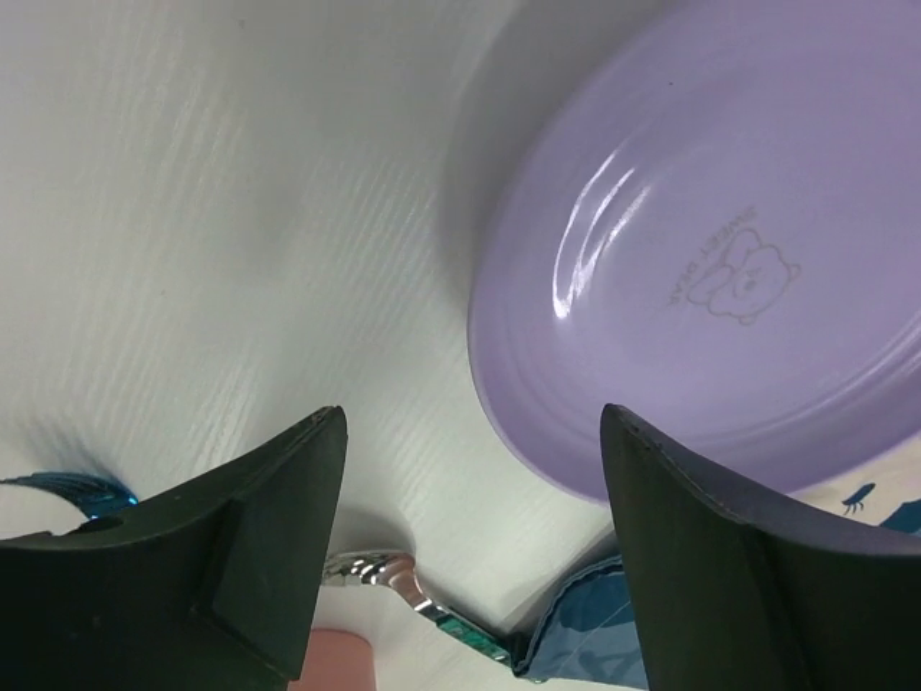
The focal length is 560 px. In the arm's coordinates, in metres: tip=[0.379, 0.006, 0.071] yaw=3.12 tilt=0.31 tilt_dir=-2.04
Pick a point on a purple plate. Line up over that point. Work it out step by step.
Purple plate: pixel (701, 259)
Going straight down, the gripper lands at: (451, 316)
Offset right in the image ~ 0.086 m
Offset up in the image ~ 0.017 m
Image right, in the arm's axes = (cos(yaw), sin(yaw)) = (cos(3.12), sin(3.12)) = (-1.000, 0.022)
Image up, in the arm's axes = (-sin(yaw), cos(yaw)) = (-0.022, -1.000)
Move = offset right * image right + offset up * image up = 0.086 * (-1.000, 0.022) + 0.017 * (-0.022, -1.000) = (-0.086, -0.015) m
Goal = tip + move = (0.379, 0.006) + (-0.086, -0.015) = (0.293, -0.009) m
Distance to move = sqrt((-0.086)**2 + (-0.015)**2) = 0.087 m
Lined up before moving (within 0.02 m)? 0.087 >= 0.02, so no
